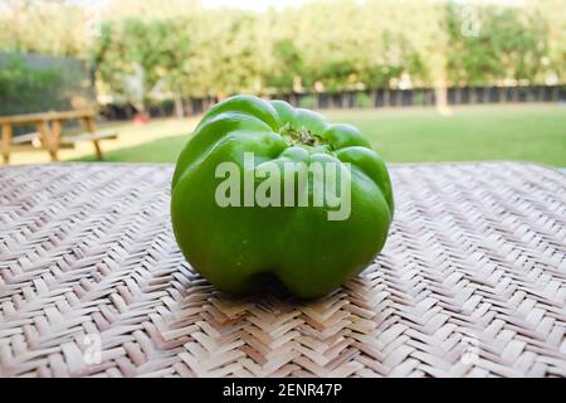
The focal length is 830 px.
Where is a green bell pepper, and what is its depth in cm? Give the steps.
Pixel: (287, 222)
Endpoints: (174, 174), (388, 224)
Span in the image = sqrt((388 - 174)**2 + (224 - 174)**2) = 220 px
Actual span ~ 9.0 cm
Depth = focal length * actual span / span in the image = 830 * 9.0 / 220 = 34.0 cm
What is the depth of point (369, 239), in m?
0.341
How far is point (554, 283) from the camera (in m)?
0.358
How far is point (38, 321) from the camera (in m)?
0.326
